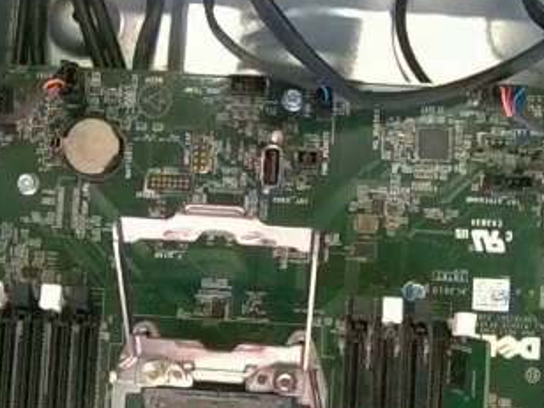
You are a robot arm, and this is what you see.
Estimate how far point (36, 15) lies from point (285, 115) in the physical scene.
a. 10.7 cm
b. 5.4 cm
a
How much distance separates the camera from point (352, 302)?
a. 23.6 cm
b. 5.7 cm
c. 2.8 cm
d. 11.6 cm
a
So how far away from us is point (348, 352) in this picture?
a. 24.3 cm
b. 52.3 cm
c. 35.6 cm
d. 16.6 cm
a
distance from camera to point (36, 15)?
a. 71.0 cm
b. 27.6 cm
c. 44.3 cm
b
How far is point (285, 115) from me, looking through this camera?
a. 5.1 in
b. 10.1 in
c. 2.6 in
b
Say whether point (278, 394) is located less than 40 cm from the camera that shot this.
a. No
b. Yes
b
